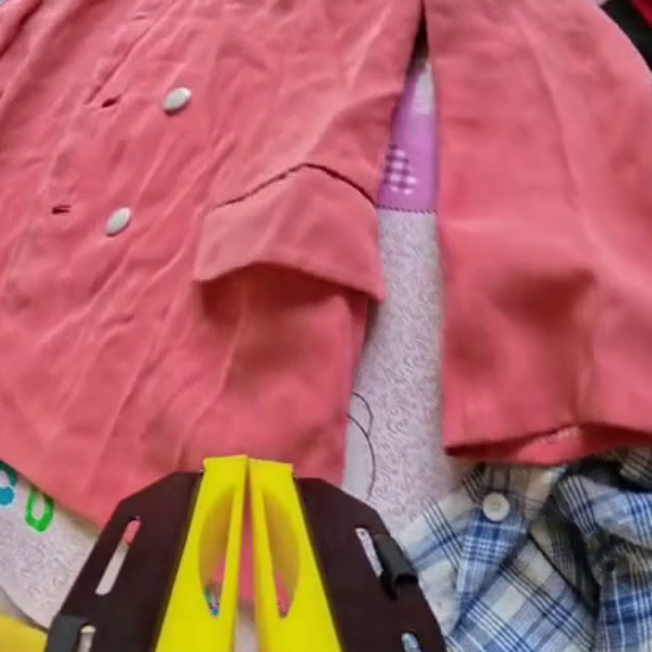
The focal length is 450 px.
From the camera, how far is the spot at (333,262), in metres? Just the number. 0.213
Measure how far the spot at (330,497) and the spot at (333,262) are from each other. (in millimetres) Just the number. 135
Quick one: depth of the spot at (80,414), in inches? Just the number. 10.3
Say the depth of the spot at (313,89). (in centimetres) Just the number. 26.5
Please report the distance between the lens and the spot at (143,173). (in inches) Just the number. 12.2
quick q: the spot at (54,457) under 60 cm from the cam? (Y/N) Y
